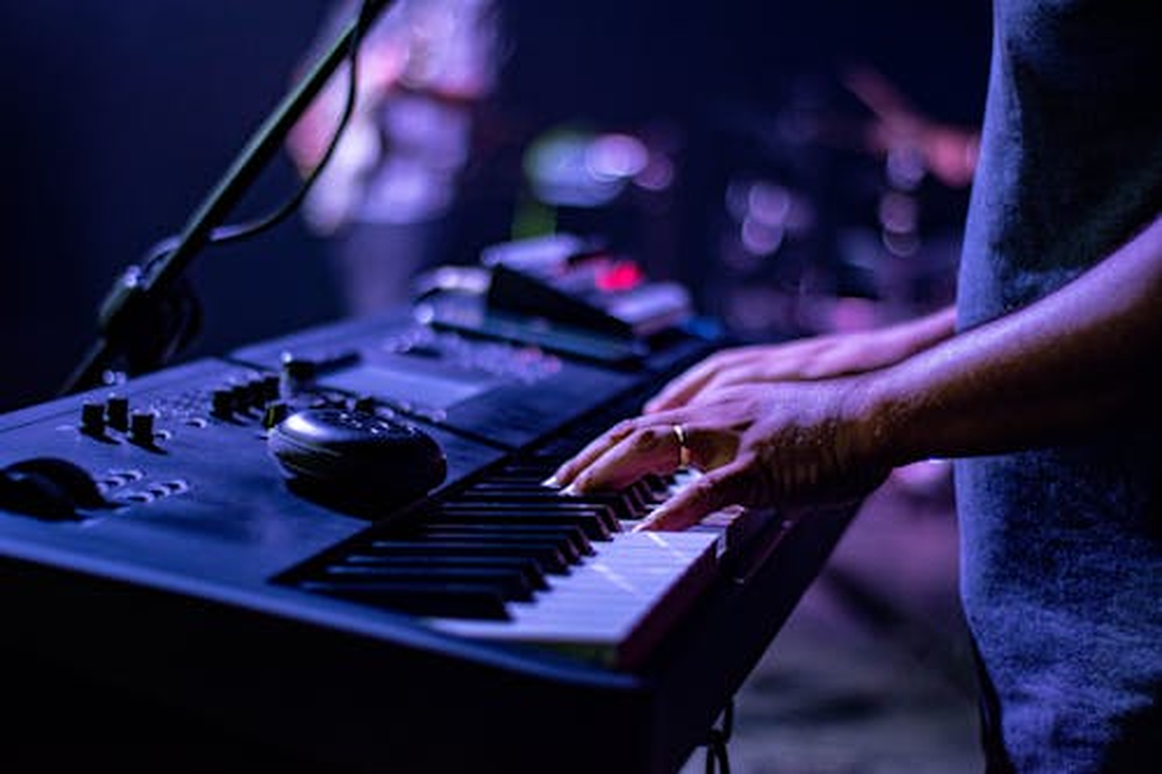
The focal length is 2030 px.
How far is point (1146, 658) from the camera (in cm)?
105.9
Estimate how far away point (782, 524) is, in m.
1.110
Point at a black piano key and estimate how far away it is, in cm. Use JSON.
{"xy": [435, 575], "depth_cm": 88.5}
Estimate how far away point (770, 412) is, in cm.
103.3
